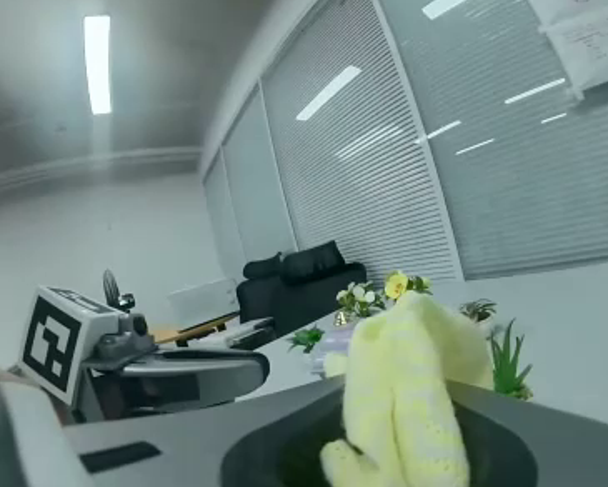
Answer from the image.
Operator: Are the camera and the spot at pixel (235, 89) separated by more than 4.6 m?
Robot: No.
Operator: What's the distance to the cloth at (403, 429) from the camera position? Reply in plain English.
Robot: 0.06 m from the camera.
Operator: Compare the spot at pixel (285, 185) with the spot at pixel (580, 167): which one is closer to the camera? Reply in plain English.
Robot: The spot at pixel (580, 167) sits closer.
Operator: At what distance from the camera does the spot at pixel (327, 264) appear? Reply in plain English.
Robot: It's roughly 1.27 m from the lens.
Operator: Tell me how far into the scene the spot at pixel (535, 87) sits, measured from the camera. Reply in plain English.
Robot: Roughly 0.47 m.
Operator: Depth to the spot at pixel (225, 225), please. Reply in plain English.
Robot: That's 3.17 m.
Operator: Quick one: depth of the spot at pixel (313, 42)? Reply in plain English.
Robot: 1.30 m or so.
